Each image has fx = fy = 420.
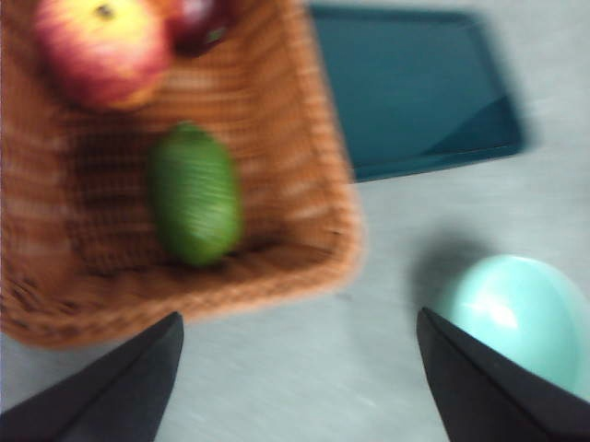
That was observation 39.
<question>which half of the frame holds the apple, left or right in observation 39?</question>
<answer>left</answer>
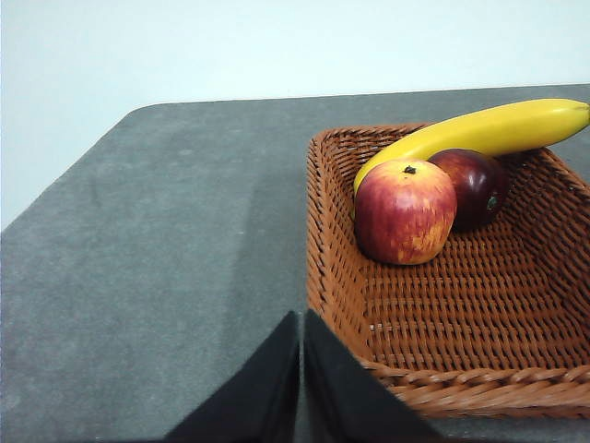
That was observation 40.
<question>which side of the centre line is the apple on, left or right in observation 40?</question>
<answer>right</answer>
